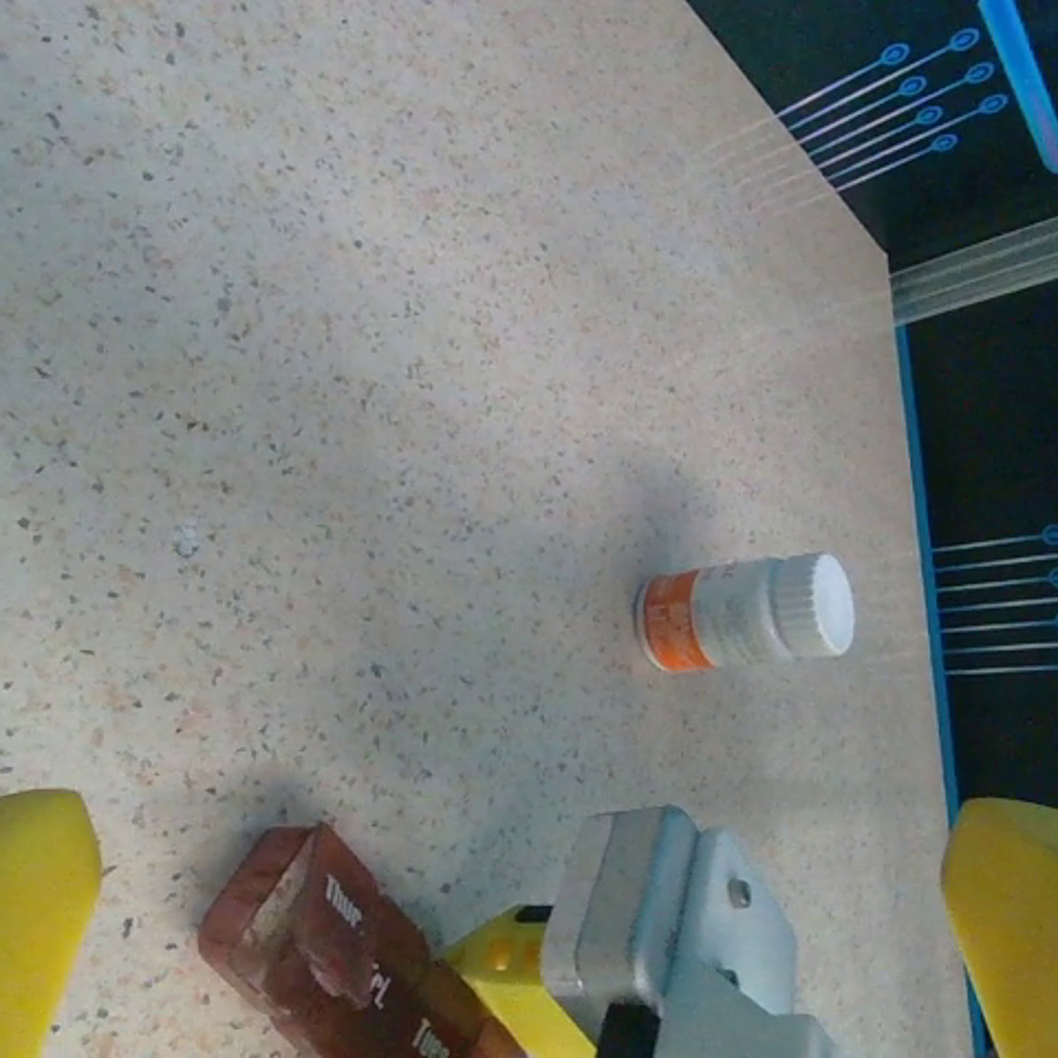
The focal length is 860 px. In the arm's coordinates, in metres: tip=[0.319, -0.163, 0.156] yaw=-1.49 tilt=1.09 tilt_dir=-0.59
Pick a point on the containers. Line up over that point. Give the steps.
Containers: at (307, 935)
Going straight down, the gripper lands at: (2, 809)
Error right in the image ≈ 0.066 m
Error up in the image ≈ -0.028 m
Image right, in the arm's axes = (cos(yaw), sin(yaw)) = (cos(-1.49), sin(-1.49)) = (0.081, -0.997)
Image up, in the arm's axes = (-sin(yaw), cos(yaw)) = (0.997, 0.081)
Move = error right × image right + error up × image up = 0.066 × (0.081, -0.997) + (-0.028) × (0.997, 0.081) = (-0.023, -0.068) m
Target = tip + move = (0.319, -0.163) + (-0.023, -0.068) = (0.296, -0.231) m
Distance to move = √((-0.023)² + (-0.068)²) = 0.072 m
Lined up already (within 0.02 m)? 0.072 ≥ 0.02, so no
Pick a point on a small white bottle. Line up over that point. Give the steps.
Small white bottle: at (748, 611)
Going straight down, the gripper lands at: (2, 809)
Error right in the image ≈ 0.244 m
Error up in the image ≈ 0.076 m
Image right, in the arm's axes = (cos(yaw), sin(yaw)) = (cos(-1.49), sin(-1.49)) = (0.081, -0.997)
Image up, in the arm's axes = (-sin(yaw), cos(yaw)) = (0.997, 0.081)
Move = error right × image right + error up × image up = 0.244 × (0.081, -0.997) + 0.076 × (0.997, 0.081) = (0.096, -0.237) m
Target = tip + move = (0.319, -0.163) + (0.096, -0.237) = (0.415, -0.400) m
Distance to move = √(0.096² + (-0.237)²) = 0.256 m
Lined up already (within 0.02 m)? 0.256 ≥ 0.02, so no
